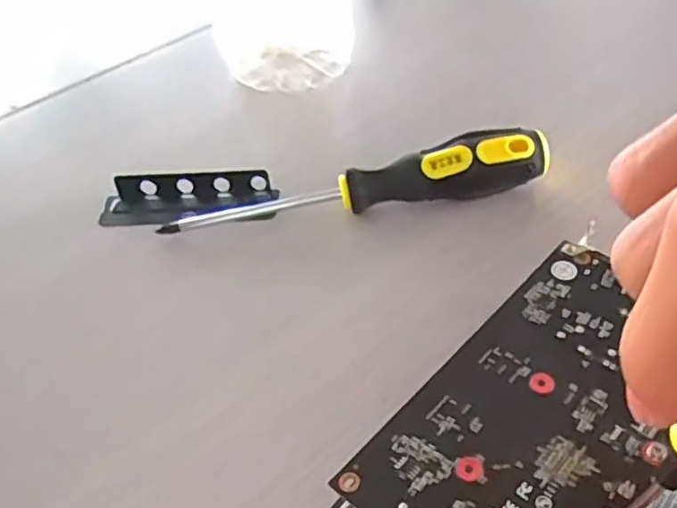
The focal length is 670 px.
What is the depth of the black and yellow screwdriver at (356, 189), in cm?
34.5
